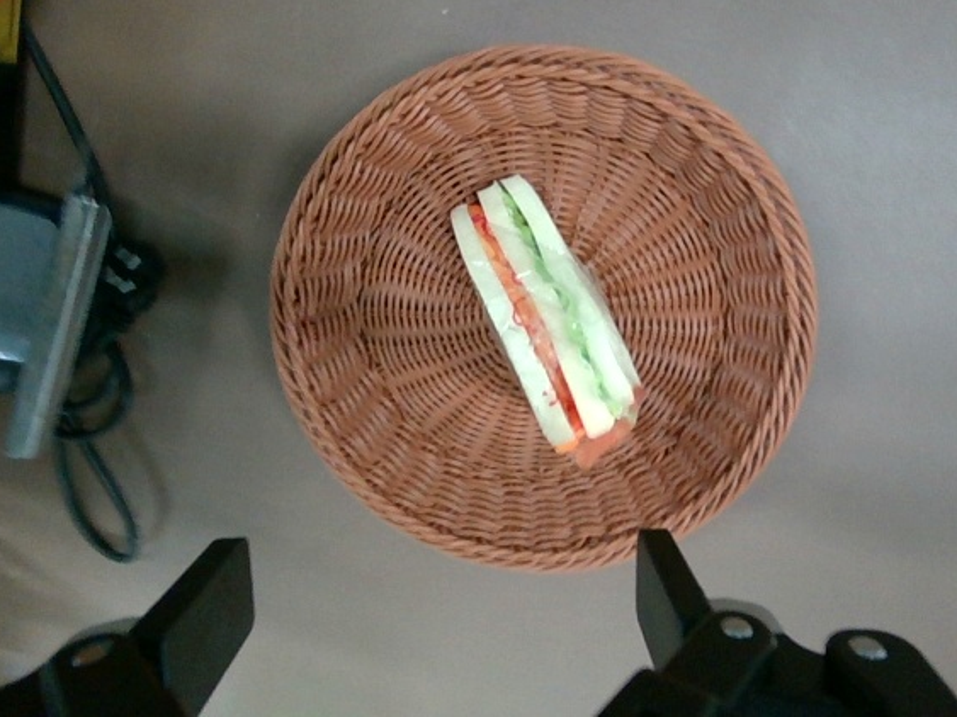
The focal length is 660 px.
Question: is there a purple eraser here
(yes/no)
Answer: No

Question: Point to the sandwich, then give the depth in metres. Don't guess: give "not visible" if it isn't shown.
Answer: (544, 323), 0.311m

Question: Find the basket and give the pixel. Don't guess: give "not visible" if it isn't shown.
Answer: (374, 412)

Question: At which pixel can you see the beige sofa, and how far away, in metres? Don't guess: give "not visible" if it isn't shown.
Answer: not visible

